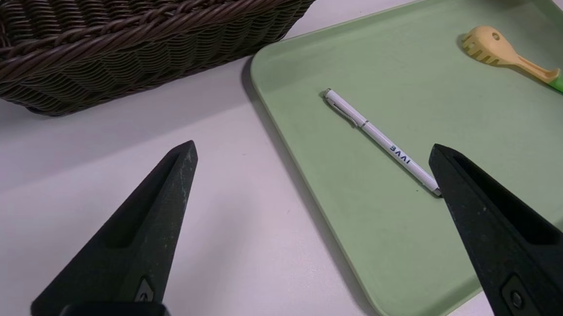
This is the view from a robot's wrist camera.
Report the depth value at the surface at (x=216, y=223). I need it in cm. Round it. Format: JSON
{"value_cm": 24}
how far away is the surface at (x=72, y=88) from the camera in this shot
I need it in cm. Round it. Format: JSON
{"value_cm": 23}
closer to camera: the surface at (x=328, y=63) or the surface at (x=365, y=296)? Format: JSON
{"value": "surface at (x=365, y=296)"}
